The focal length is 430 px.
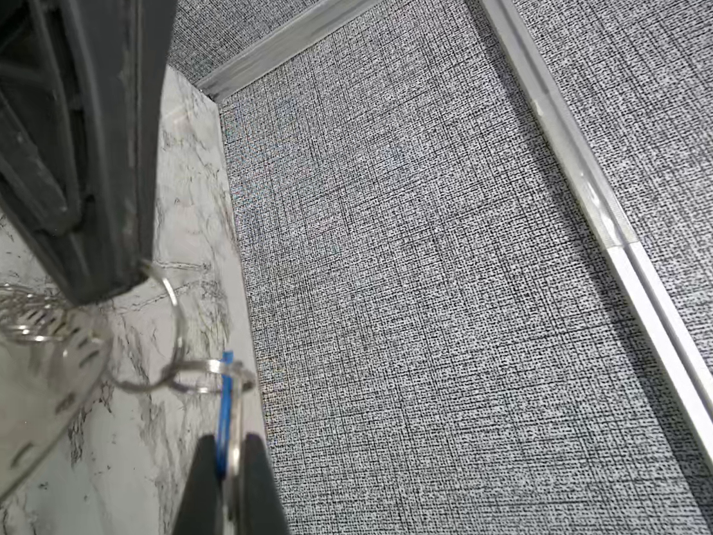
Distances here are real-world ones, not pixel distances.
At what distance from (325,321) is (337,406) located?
114mm

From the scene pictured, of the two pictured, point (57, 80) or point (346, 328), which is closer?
point (57, 80)

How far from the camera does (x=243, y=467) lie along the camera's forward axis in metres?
0.082

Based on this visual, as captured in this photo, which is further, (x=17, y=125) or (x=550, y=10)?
(x=550, y=10)

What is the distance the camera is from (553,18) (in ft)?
2.093

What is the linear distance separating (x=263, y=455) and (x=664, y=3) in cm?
71.6

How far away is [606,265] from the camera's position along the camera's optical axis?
586mm

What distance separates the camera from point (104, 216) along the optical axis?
0.219 feet

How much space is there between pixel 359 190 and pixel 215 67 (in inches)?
15.23

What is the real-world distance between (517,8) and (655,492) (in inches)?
21.95

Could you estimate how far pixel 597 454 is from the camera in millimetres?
568

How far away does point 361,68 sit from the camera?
73.0 cm

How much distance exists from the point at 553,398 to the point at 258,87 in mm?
645

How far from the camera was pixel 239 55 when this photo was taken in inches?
30.69

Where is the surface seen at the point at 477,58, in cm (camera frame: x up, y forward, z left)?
(28.6, 66.6, -16.6)

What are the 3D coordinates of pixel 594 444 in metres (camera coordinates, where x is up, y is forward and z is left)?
(-0.170, 0.570, -0.236)

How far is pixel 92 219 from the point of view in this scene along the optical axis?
0.226 feet

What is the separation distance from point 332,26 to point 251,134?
0.231 metres

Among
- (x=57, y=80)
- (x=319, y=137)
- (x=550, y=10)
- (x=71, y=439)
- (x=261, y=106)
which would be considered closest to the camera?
(x=57, y=80)

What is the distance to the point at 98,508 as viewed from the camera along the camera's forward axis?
1.157 ft

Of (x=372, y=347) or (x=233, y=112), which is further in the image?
(x=233, y=112)

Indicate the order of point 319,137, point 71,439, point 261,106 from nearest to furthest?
point 71,439 → point 319,137 → point 261,106

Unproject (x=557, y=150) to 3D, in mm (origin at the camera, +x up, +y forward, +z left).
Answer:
(136, 588, -227)
